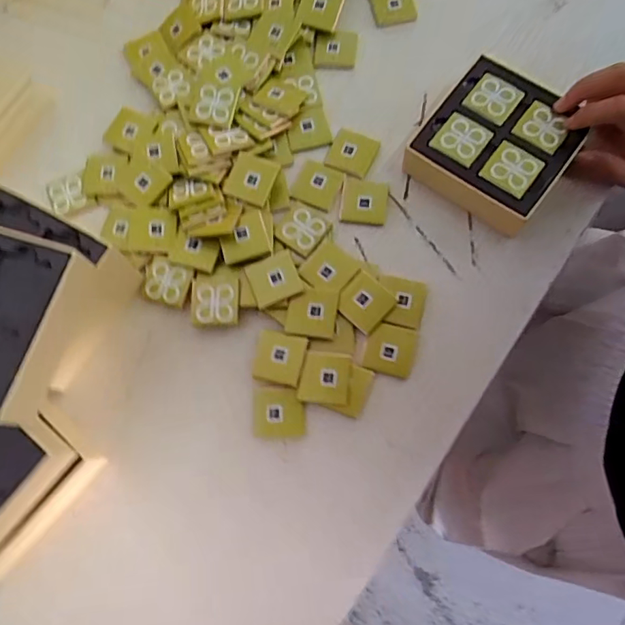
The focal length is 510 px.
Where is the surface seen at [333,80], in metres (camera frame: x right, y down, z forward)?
(0.019, -0.201, 0.442)

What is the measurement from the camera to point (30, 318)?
299 mm

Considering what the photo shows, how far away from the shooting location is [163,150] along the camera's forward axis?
41.4cm

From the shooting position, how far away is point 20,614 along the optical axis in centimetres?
34.9

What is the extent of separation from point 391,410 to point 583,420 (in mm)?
217

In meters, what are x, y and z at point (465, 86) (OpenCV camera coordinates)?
(0.120, -0.177, 0.398)

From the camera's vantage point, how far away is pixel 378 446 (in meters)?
0.36

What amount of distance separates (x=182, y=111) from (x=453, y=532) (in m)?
0.51

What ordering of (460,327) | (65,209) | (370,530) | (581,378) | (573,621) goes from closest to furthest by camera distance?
(370,530) → (460,327) → (65,209) → (581,378) → (573,621)

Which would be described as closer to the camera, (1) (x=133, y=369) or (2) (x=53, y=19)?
(1) (x=133, y=369)

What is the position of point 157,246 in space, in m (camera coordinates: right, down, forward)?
(-0.121, -0.052, 0.396)

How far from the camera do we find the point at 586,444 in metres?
0.45

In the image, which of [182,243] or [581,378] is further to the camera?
[581,378]

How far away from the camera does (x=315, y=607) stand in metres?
0.33

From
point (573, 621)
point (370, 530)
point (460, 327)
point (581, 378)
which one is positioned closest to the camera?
point (370, 530)

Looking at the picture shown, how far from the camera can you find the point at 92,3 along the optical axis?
492mm

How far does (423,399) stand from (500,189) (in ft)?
0.53

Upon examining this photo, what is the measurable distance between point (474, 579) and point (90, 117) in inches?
39.03

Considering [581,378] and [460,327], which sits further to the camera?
[581,378]

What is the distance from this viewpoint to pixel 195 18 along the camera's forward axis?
0.46m

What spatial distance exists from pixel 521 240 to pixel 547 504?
25.4 cm

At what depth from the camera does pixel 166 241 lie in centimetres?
39.6

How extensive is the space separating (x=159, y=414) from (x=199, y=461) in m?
0.04
